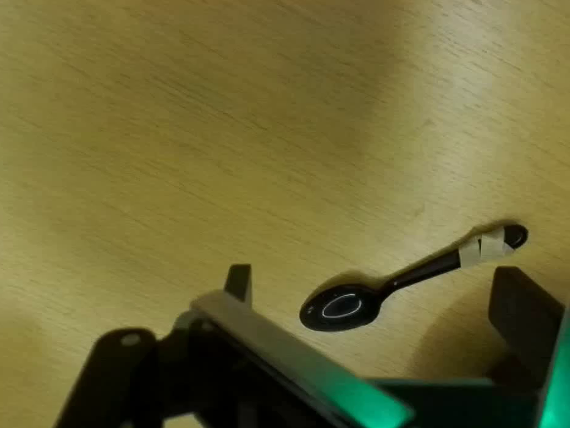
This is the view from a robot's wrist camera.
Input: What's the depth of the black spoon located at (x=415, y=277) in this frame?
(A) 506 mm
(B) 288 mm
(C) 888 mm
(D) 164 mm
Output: (B)
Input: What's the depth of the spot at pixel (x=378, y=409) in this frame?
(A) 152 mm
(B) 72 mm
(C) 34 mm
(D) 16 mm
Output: (B)
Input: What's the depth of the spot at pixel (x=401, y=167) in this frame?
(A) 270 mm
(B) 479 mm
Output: (A)
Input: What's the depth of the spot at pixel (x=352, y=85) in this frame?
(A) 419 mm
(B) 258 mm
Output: (B)
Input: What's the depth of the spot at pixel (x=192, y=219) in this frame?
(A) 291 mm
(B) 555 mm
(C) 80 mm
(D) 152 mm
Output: (A)
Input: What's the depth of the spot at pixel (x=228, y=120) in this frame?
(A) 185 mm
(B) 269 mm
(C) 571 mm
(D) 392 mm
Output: (B)
